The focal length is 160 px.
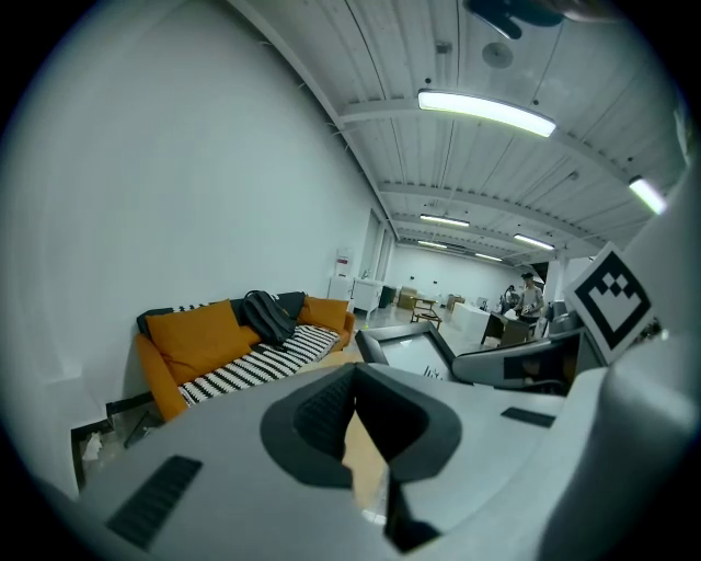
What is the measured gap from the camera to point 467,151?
1.609 m

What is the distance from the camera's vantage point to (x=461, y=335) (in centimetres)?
339.0

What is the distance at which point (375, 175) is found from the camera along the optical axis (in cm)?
290.1

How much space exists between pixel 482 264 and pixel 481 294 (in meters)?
0.952

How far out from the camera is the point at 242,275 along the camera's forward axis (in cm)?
114.4

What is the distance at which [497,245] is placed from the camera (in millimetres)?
4178

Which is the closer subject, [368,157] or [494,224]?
[368,157]

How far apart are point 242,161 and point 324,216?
47.31 inches

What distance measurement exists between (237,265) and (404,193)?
319.7cm

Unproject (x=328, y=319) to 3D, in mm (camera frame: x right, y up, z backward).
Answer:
(-222, -388, -1643)

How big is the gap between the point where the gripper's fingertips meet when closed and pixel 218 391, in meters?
0.895

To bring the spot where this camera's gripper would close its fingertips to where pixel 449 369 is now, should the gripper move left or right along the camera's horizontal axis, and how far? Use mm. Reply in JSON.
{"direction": "right", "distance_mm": 102}

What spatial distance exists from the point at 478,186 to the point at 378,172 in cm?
186.1

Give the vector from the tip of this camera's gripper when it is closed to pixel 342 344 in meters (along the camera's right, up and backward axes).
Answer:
(-0.082, -0.566, -1.443)

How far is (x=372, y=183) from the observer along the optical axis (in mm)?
2855

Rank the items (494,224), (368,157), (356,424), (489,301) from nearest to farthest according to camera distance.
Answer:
(356,424), (368,157), (494,224), (489,301)

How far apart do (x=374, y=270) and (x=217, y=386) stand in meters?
4.251

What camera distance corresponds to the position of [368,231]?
3.945m

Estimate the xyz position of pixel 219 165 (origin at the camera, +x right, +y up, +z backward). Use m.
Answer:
(-0.831, 0.739, -0.761)

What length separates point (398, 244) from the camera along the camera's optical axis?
526.1 cm

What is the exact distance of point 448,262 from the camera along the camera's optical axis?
4.791 m

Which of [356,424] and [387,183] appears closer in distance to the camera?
[356,424]

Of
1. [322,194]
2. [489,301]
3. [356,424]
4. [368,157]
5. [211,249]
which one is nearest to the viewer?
[356,424]

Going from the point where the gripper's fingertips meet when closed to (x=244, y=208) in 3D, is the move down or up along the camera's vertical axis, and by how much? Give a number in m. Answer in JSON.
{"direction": "up", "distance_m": 0.587}

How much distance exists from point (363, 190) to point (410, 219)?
7.034 feet

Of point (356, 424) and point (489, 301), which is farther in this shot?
point (489, 301)

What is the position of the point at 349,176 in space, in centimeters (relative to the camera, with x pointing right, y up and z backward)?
(0.2, 167.0, -237.9)
